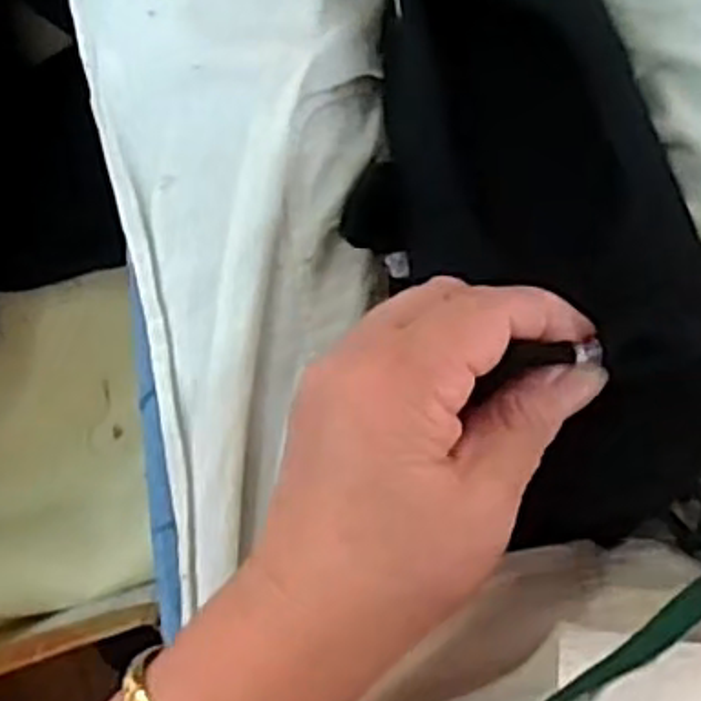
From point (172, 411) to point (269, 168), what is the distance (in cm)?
10.0

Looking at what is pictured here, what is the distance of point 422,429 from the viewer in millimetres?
286

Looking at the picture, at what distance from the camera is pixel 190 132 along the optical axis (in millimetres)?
377

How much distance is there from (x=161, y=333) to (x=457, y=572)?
161 mm

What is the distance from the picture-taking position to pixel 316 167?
1.246ft

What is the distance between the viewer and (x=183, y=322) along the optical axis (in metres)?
0.40

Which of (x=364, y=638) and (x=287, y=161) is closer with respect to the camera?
(x=364, y=638)

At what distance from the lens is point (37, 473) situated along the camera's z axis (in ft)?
2.77

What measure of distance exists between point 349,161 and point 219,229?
5.3 cm

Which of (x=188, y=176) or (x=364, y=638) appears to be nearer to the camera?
(x=364, y=638)

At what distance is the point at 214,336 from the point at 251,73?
9.6 cm

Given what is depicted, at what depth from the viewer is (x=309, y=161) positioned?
1.243ft

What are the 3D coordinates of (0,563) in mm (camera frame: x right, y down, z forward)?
(-270, 163, 845)

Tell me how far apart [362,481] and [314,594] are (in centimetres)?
3.4

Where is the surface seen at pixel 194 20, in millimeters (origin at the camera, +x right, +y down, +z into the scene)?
(-56, -118, 369)

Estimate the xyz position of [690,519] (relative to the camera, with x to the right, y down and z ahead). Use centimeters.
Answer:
(12.1, 5.9, 37.7)

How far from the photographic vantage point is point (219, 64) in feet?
1.21

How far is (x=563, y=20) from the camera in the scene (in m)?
0.34

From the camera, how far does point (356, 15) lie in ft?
1.23

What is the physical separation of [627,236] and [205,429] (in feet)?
0.56
